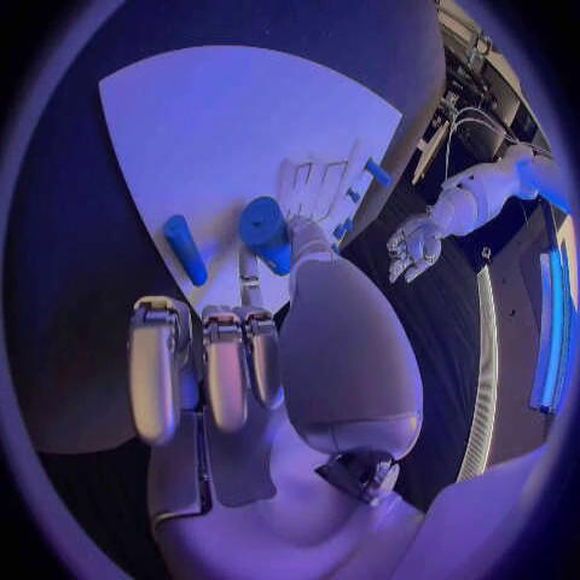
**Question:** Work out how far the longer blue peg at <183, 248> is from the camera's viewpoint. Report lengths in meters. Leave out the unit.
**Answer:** 0.084

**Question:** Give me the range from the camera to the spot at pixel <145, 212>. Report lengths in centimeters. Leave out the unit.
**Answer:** 6.9

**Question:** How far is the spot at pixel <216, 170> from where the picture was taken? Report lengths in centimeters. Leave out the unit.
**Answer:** 8.9

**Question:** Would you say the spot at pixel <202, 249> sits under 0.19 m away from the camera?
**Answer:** yes

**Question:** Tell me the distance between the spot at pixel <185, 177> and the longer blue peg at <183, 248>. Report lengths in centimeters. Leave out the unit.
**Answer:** 3.4

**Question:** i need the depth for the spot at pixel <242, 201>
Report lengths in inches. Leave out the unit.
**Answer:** 4.7

